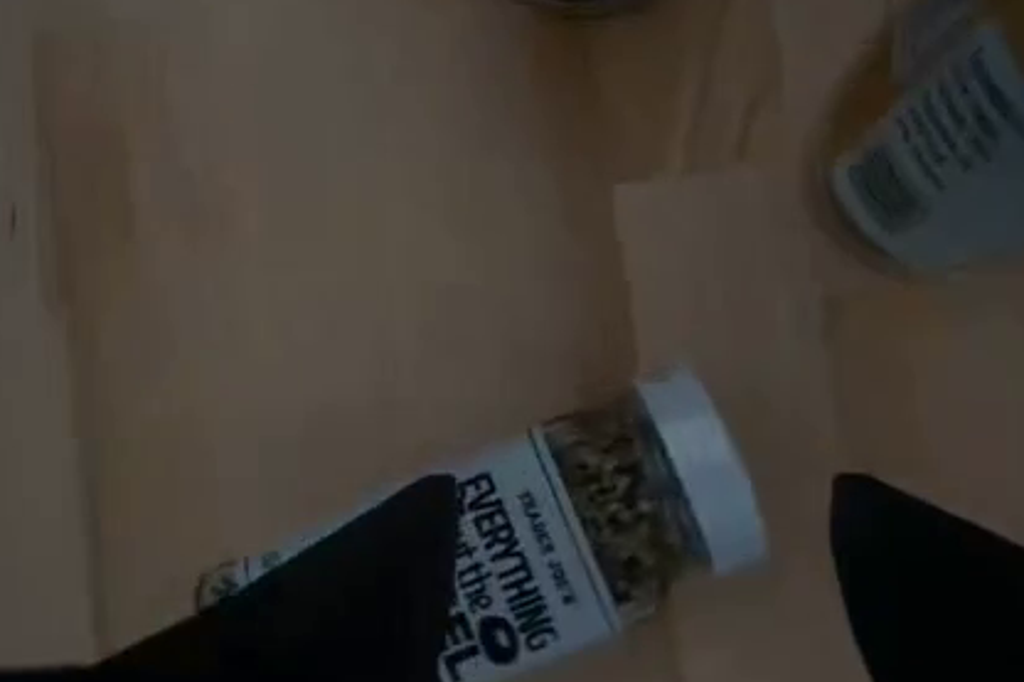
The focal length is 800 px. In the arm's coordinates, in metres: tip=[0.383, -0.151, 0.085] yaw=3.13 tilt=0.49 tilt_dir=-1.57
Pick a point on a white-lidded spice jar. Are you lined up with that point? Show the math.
White-lidded spice jar: pixel (523, 552)
Where the gripper would land: (633, 507)
Offset right in the picture ≈ -0.022 m
Offset up in the picture ≈ -0.008 m
Picture right, in the arm's axes = (cos(yaw), sin(yaw)) = (cos(3.13), sin(3.13)) = (-1.000, 0.012)
Picture up, in the arm's axes = (-sin(yaw), cos(yaw)) = (-0.012, -1.000)
Move = offset right · picture right + offset up · picture up = -0.022 · (-1.000, 0.012) + (-0.008) · (-0.012, -1.000) = (0.022, 0.008) m
Target = tip + move = (0.383, -0.151) + (0.022, 0.008) = (0.405, -0.143) m
Length of the move = √(0.022² + 0.008²) = 0.023 m
Lined up (within 0.02 m)? 0.023 ≥ 0.02, so no
